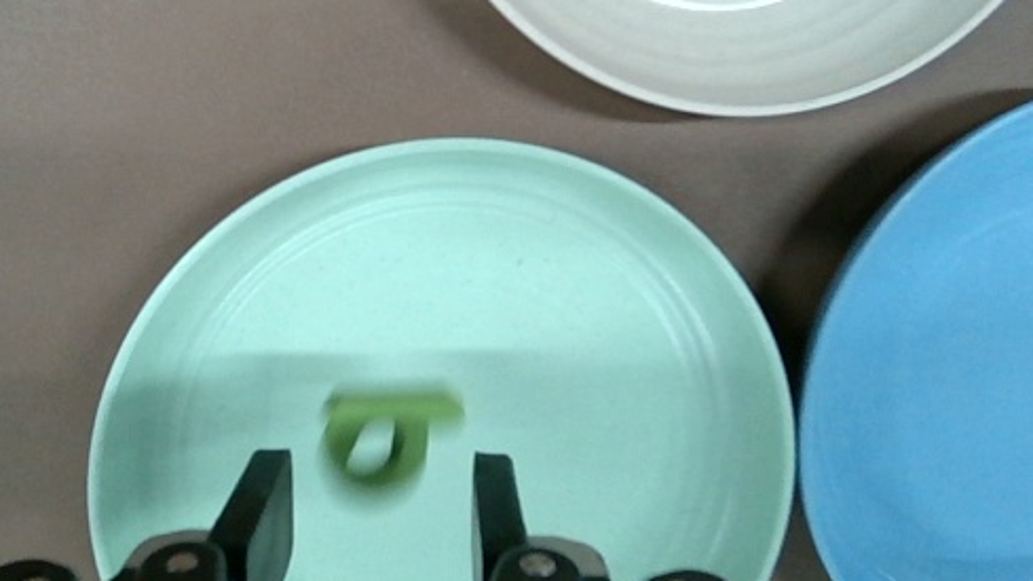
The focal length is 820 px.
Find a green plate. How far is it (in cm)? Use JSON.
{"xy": [505, 284], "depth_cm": 24.3}
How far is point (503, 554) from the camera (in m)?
0.121
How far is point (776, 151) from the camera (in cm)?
25.3
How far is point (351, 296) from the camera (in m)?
0.239
